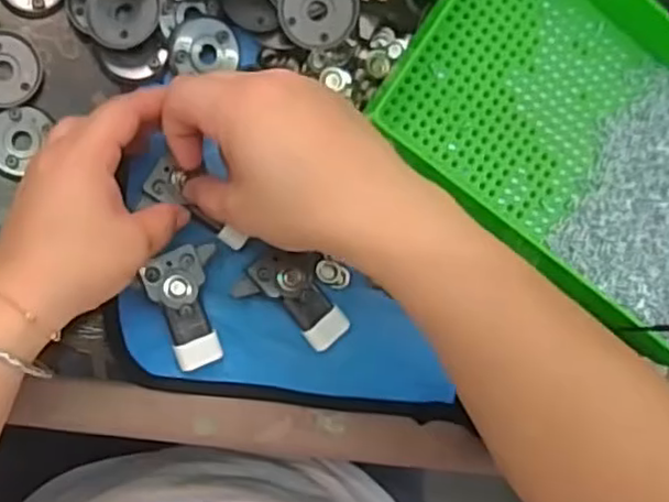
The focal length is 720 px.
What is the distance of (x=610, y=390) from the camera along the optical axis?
0.319 metres

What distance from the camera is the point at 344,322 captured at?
417 millimetres

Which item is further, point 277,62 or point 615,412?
point 277,62

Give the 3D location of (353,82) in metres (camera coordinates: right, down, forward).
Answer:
(0.006, -0.096, 0.434)

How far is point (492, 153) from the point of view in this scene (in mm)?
439

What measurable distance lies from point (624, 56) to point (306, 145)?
0.806ft

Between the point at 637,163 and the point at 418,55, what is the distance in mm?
145

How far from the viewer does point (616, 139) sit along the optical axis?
0.464 meters

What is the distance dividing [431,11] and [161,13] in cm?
15.1

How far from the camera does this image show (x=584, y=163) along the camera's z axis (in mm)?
457

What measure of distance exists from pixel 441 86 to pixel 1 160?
0.248 metres

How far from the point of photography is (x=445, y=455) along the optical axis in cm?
41.6

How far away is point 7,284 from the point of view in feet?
0.961

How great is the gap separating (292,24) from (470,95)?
0.352 ft

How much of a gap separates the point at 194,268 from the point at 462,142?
16.8cm

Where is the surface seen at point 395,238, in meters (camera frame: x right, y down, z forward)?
(0.023, -0.005, 0.317)

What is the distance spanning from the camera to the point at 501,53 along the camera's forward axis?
0.443 m

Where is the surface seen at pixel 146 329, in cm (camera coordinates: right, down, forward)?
(-10.6, 4.4, 38.8)

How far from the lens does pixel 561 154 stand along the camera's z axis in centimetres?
45.3

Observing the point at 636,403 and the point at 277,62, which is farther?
the point at 277,62

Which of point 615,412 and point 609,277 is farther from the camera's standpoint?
point 609,277
